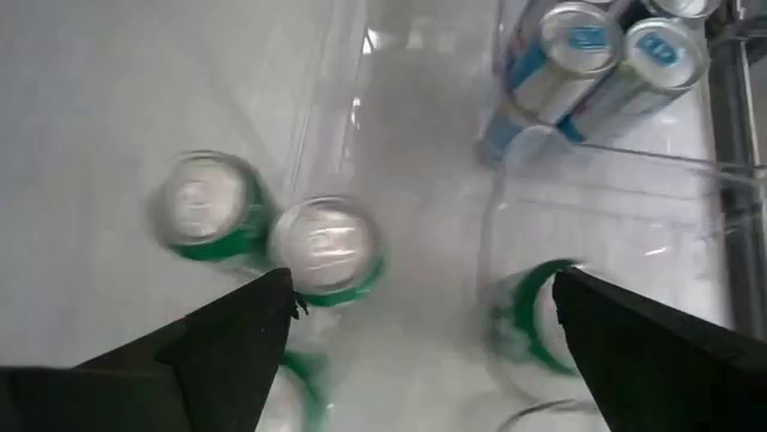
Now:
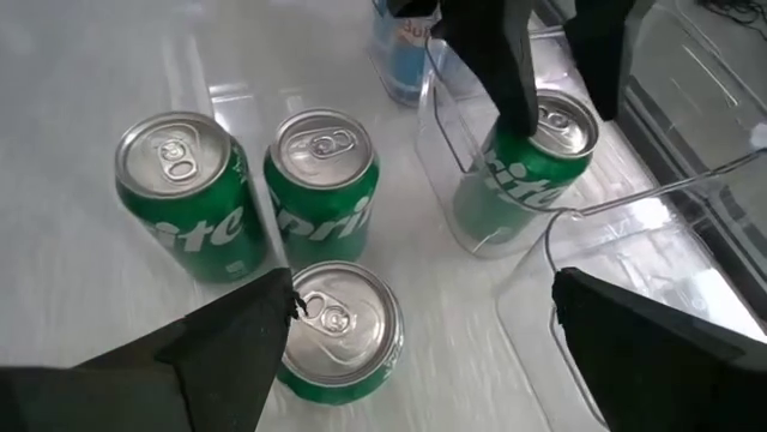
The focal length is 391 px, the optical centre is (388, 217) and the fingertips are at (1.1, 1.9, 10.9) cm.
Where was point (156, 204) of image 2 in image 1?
[195, 248]
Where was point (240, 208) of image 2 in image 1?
[254, 253]
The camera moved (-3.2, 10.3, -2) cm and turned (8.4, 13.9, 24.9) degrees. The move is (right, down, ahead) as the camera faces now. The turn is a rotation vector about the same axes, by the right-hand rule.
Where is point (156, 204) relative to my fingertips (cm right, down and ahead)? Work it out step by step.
Match in image 1: (195, 248)
Lens distortion: small
Corrected for the turn = (195, 248) rotated by (-8.4, -13.9, -24.9) degrees = (103, 435)
Parallax in y = 435 − 204 = 231 px
Pixels from centre = 435 − 217 = 218 px
Depth = (focal length × move down − pixels from centre × move ahead) ÷ parallax = (391 × 10.3 − 218 × (-2)) ÷ 231 = (4027.3 − (-436)) ÷ 231 = 4463.3 ÷ 231 = 19.3 cm
Right of the camera = (x − centre x) × depth ÷ focal length = (156 − 388) × 19.3 ÷ 391 = -11.5 cm
Down from the camera = (y − centre y) × depth ÷ focal length = (204 − 217) × 19.3 ÷ 391 = -0.6 cm
Offset = (right, down, depth) − fingertips = (-11.5, -0.6, 19.3) − (1.1, 1.9, 10.9) = (-12.6, -2.5, 8.4) cm
If I closed now, would that point be between the fingertips? no
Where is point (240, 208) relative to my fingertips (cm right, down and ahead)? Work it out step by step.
Match in image 1: (254, 253)
Lens distortion: small
Corrected for the turn = (254, 253) rotated by (-8.4, -13.9, -24.9) degrees = (179, 403)
Parallax in y = 403 − 208 = 195 px
Pixels from centre = 403 − 217 = 186 px
Depth = (focal length × move down − pixels from centre × move ahead) ÷ parallax = (391 × 10.3 − 186 × (-2)) ÷ 195 = (4027.3 − (-372)) ÷ 195 = 4399.3 ÷ 195 = 22.6 cm
Right of the camera = (x − centre x) × depth ÷ focal length = (240 − 388) × 22.6 ÷ 391 = -8.6 cm
Down from the camera = (y − centre y) × depth ÷ focal length = (208 − 217) × 22.6 ÷ 391 = -0.5 cm
Offset = (right, down, depth) − fingertips = (-8.6, -0.5, 22.6) − (1.1, 1.9, 10.9) = (-9.7, -2.4, 11.7) cm
If I closed now, would that point be between the fingertips? no
